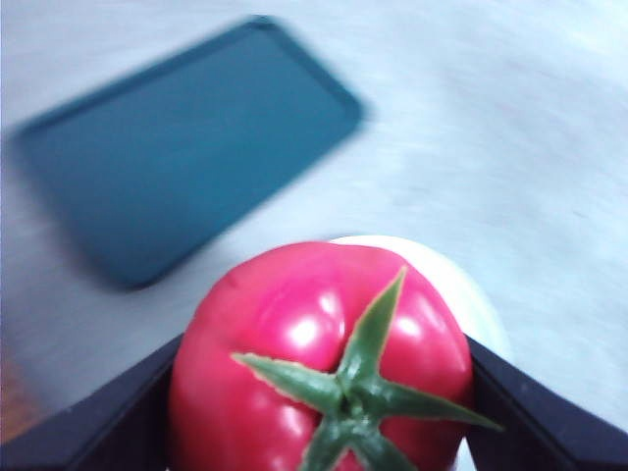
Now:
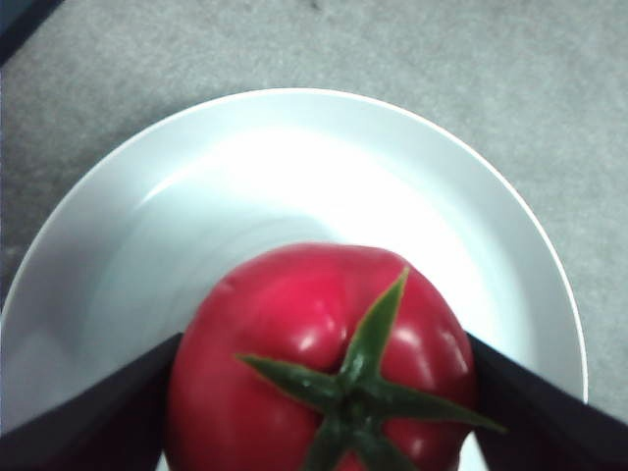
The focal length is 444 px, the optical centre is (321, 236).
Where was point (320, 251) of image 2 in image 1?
moved
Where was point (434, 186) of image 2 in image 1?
[447, 297]
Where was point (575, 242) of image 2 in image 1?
[515, 343]
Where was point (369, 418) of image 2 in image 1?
moved
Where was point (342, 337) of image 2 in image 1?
moved
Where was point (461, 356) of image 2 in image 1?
moved
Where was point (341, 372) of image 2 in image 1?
moved
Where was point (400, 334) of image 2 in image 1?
moved
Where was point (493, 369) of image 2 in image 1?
on the gripper
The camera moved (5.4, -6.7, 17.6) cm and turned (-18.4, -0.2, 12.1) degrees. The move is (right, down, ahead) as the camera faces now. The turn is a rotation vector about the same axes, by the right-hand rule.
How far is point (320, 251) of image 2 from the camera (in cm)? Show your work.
Match in image 1: it moved, so can't triangulate
Depth by eye ≈ 11.4 cm
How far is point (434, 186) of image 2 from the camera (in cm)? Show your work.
Match in image 1: (447, 297)
Lens distortion: small
With the camera's turn undone = (447, 297) rotated by (18.4, 0.2, -12.1) degrees = (446, 125)
Disparity in y = 125 − 186 = -61 px
Pixels from centre = 125 − 236 = -111 px
Depth = (focal length × move down − pixels from centre × move ahead) / disparity = (444 × (-6.7) − (-111) × 17.6) / (-61) = (-2974.8 − (-1953.6)) / (-61) = -1021.2 / (-61) = 16.7 cm
